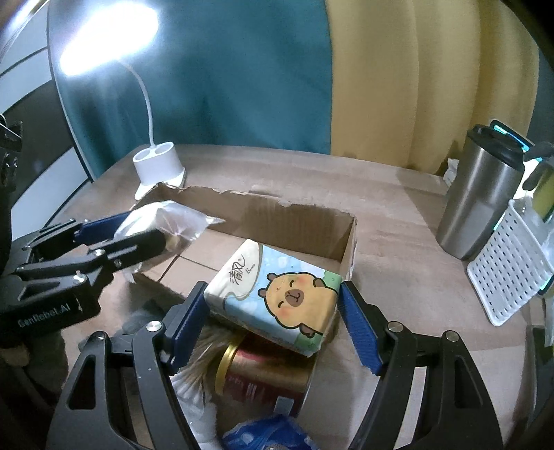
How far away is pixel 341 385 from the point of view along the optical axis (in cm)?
14.1

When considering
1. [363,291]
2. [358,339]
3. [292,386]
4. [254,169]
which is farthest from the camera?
[254,169]

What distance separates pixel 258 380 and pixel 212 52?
492mm

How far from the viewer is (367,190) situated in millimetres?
322

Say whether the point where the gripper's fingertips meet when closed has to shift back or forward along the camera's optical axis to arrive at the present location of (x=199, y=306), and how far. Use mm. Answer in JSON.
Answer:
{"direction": "back", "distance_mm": 35}

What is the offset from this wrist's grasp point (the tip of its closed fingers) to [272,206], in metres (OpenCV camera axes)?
(-0.002, -0.058, 0.087)

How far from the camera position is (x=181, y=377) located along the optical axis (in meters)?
0.12

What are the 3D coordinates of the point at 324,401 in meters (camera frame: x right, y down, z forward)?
(0.043, 0.147, 0.133)

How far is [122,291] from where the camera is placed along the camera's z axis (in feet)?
0.73

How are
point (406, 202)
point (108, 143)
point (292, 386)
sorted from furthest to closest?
point (108, 143), point (406, 202), point (292, 386)

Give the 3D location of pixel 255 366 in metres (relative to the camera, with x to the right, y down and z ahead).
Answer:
(-0.012, 0.091, 0.120)

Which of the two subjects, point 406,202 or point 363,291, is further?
point 406,202

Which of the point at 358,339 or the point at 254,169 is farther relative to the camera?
the point at 254,169

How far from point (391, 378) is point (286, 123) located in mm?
432

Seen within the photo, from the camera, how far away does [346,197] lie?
1.034 feet

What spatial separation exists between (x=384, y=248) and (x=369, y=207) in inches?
3.07

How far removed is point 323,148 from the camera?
16.22 inches

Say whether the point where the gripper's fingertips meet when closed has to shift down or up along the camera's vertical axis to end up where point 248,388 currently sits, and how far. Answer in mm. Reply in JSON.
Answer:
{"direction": "down", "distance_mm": 68}

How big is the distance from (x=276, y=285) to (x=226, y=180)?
1.003ft

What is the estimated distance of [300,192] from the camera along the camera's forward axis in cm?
33.3

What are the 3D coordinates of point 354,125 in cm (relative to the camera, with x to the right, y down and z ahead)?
(14.9, -18.9, 34.1)

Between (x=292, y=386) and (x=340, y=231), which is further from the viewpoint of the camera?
(x=340, y=231)

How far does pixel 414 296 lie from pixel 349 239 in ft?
0.34

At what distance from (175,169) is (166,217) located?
28.2 centimetres

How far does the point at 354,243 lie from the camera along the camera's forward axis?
0.17 m

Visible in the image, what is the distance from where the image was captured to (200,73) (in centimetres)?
34.3

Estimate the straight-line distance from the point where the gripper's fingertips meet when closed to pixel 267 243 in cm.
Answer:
13.0
